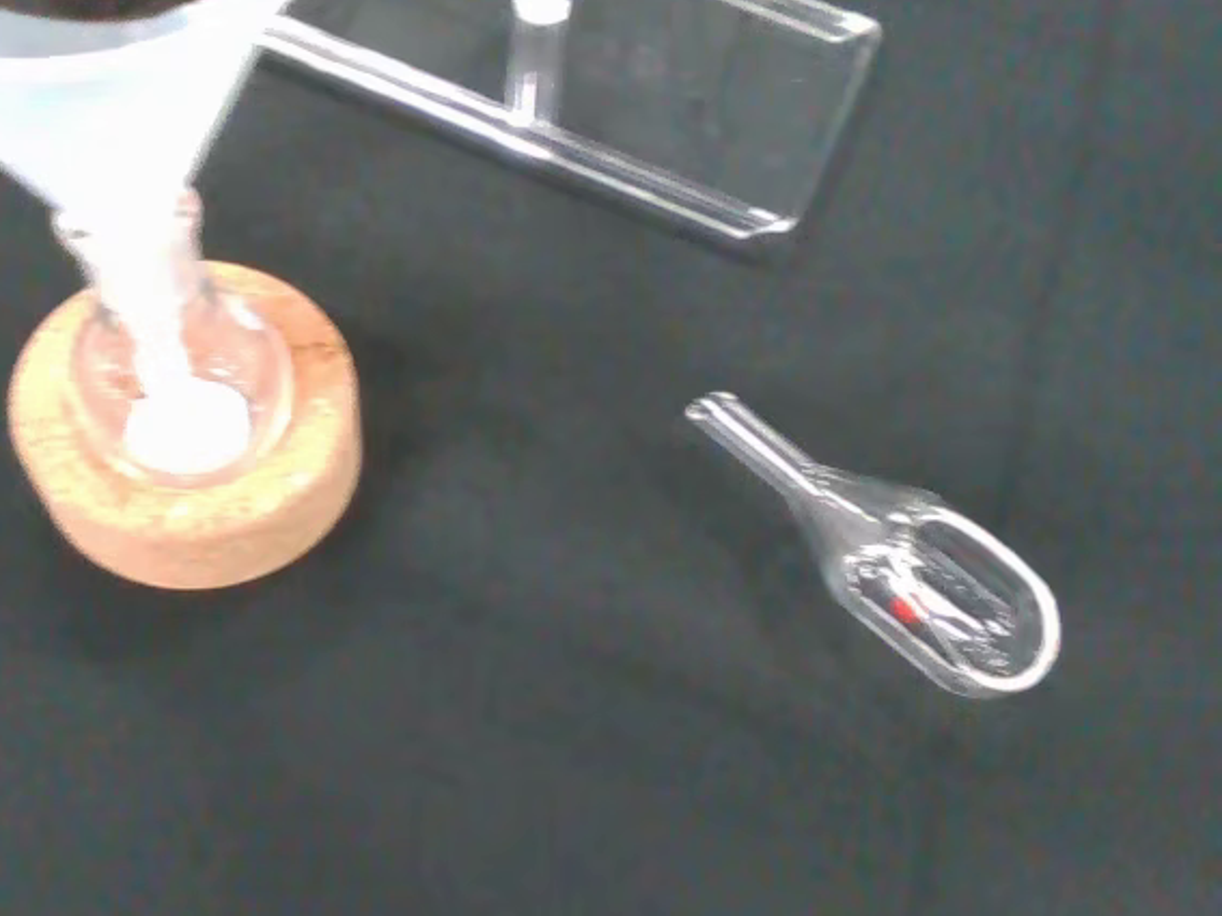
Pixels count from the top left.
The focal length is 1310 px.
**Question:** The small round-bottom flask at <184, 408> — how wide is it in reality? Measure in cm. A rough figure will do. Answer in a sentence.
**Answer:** The physical width of the small round-bottom flask at <184, 408> comes out to 8 centimeters.

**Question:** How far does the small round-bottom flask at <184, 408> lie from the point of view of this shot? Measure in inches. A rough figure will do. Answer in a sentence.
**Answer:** The small round-bottom flask at <184, 408> has a depth from the camera of 12 inches.

